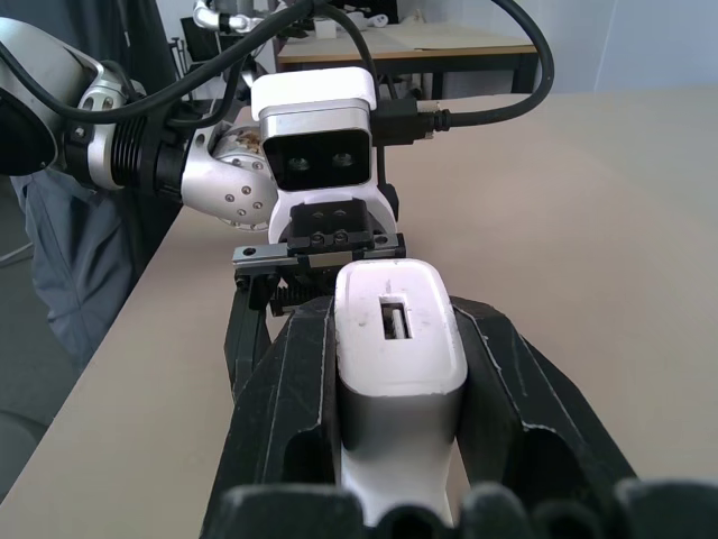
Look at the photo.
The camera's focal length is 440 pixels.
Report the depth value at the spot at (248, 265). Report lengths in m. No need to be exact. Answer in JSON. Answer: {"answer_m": 0.18}
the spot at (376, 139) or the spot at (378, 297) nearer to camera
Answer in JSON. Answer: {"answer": "spot at (378, 297)"}
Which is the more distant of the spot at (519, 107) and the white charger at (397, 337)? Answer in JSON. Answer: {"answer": "spot at (519, 107)"}
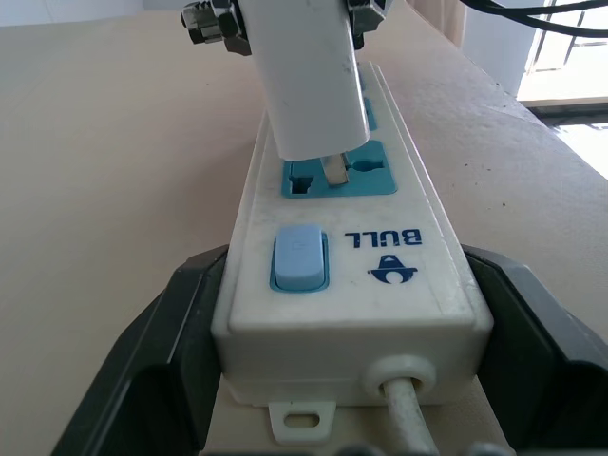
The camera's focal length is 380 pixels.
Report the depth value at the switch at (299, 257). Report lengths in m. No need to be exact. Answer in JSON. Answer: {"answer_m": 0.08}
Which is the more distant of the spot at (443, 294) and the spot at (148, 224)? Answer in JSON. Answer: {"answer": "spot at (148, 224)"}
